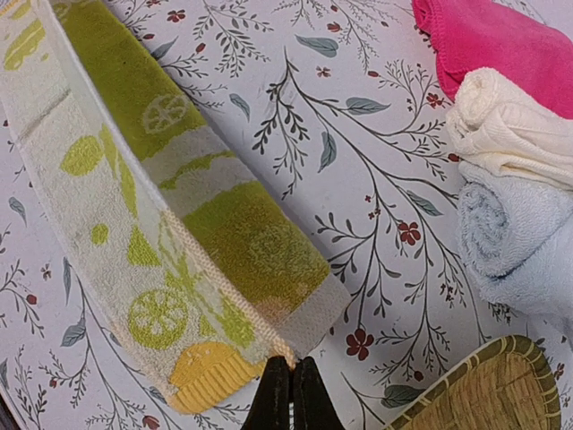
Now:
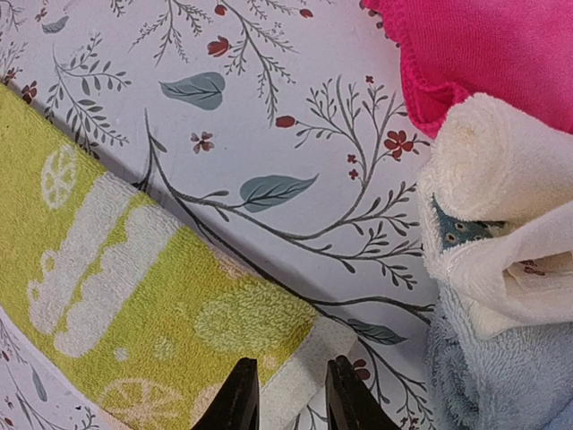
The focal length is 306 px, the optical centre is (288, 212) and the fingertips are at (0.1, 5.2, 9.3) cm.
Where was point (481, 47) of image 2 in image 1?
[482, 51]
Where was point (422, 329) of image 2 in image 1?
[451, 209]
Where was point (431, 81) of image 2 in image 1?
[453, 67]
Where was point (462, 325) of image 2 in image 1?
[482, 174]
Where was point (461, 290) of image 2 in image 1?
[480, 150]
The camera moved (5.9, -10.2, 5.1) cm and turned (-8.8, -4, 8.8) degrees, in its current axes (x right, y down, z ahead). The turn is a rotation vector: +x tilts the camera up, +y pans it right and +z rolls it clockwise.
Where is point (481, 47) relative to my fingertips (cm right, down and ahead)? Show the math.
Same point in image 1: (482, 51)
Lens distortion: too large to triangulate
Estimated depth ≈ 9.2 cm
Right of the camera ≈ 7.7 cm
Down from the camera ≈ -6.6 cm
Offset = (right, down, depth) - fingertips = (7.7, -6.6, 9.2) - (0.1, 5.2, 9.3) = (7.6, -11.8, -0.1) cm
Between the fingers? no
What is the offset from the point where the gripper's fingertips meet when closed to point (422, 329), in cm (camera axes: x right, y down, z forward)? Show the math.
Same point in image 1: (451, 209)
Lens distortion: too large to triangulate
Estimated depth ≈ 12.5 cm
Right of the camera ≈ 6.2 cm
Down from the camera ≈ 5.4 cm
Offset = (right, down, depth) - fingertips = (6.2, 5.4, 12.5) - (0.1, 5.2, 9.3) = (6.1, 0.2, 3.2) cm
Between the fingers? no
